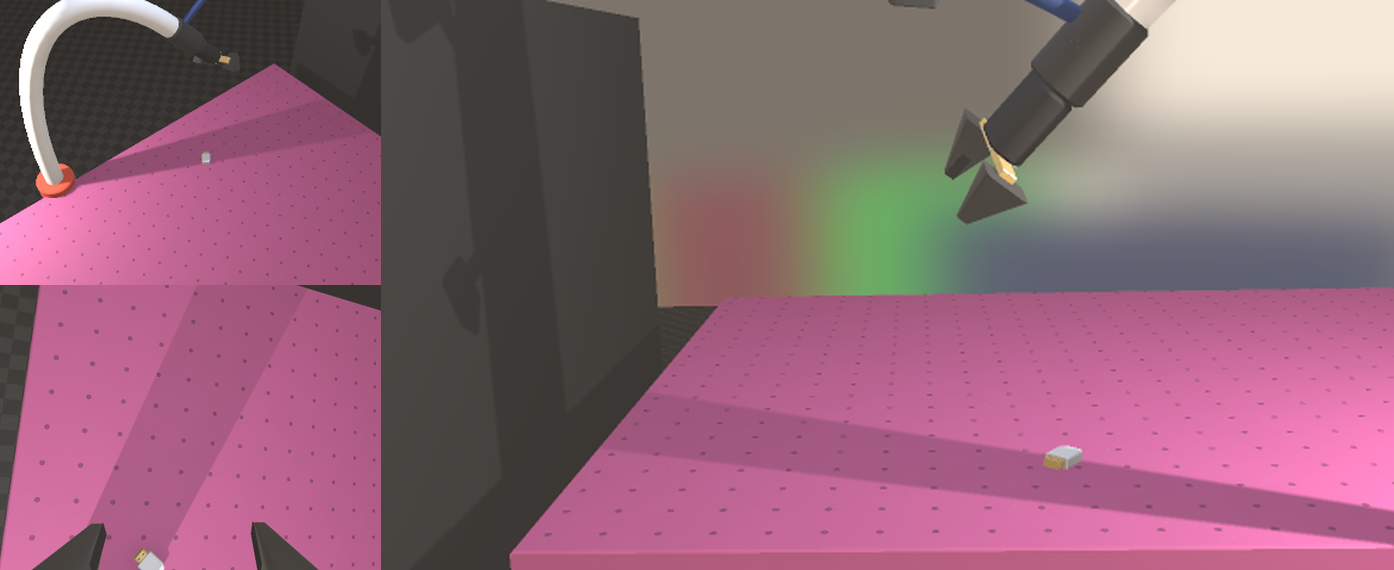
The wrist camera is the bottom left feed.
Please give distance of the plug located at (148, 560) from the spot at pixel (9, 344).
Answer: 108.6 centimetres
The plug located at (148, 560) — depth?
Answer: 35.2 centimetres
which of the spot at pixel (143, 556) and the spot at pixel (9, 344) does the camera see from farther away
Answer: the spot at pixel (9, 344)
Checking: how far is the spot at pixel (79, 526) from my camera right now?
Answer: 34.2 centimetres
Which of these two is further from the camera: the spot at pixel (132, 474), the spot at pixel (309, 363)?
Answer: the spot at pixel (309, 363)
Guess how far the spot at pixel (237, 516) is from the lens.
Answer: 40.4 centimetres
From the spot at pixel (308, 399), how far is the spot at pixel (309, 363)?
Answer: 5.4 centimetres
